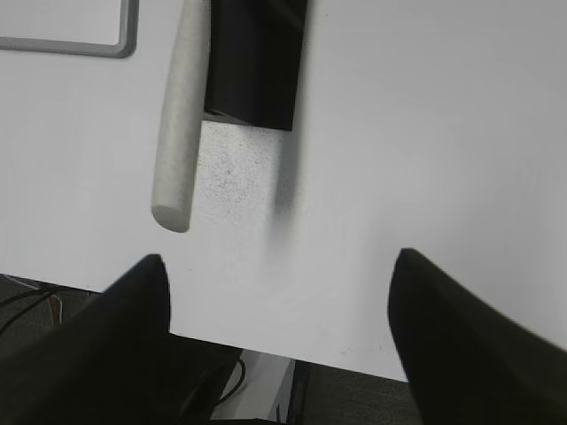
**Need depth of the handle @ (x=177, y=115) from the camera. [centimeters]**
21.0 cm.

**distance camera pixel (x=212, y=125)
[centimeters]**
I'd say 35.5 cm.

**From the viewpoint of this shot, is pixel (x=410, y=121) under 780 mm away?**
Yes.

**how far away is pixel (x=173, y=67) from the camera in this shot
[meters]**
The camera is 0.213 m from pixel (x=173, y=67).

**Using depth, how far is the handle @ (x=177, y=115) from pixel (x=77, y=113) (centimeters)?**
It comes to 20.4 cm.

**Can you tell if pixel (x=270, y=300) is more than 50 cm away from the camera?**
No.

